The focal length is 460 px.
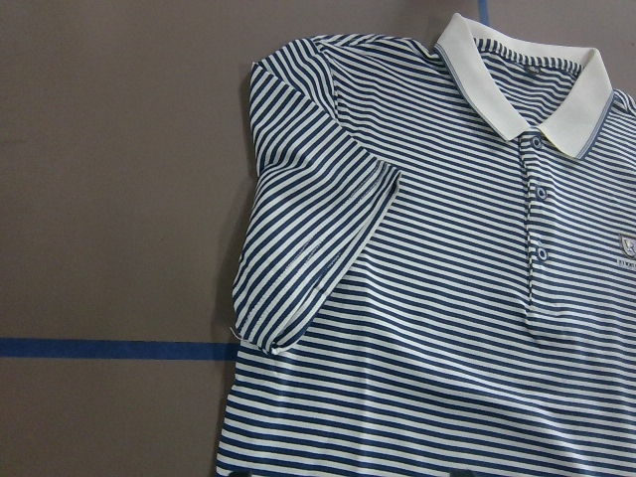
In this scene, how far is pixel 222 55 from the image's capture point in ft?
1.099

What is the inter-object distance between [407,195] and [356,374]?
0.436 feet

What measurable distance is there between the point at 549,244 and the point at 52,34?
38.2 cm

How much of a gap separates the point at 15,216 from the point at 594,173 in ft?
1.443

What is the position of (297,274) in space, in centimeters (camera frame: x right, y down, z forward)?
(-1.3, 2.0, 28.1)

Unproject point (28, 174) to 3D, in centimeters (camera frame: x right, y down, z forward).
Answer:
(-17.1, -3.9, 27.1)

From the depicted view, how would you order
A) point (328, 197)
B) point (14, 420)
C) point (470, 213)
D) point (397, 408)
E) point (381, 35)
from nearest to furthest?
point (14, 420), point (397, 408), point (328, 197), point (470, 213), point (381, 35)

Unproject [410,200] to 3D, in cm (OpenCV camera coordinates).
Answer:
(6.7, -3.0, 33.4)

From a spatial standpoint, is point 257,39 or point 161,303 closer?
point 161,303

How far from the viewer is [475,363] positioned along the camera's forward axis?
30.7cm

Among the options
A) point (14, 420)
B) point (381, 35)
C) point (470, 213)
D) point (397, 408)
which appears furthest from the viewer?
point (381, 35)

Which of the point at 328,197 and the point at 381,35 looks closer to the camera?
the point at 328,197

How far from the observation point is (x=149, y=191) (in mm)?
288

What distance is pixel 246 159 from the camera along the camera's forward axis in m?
0.314

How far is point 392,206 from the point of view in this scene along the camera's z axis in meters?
0.328

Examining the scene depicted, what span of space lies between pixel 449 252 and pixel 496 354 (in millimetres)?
75

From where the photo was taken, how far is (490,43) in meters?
0.405

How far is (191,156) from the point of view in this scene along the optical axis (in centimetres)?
30.4

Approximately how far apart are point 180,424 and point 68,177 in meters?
0.160

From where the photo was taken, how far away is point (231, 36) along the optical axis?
0.342 meters

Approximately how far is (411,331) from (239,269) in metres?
0.118

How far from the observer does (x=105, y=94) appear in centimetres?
30.1

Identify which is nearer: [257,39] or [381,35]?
[257,39]
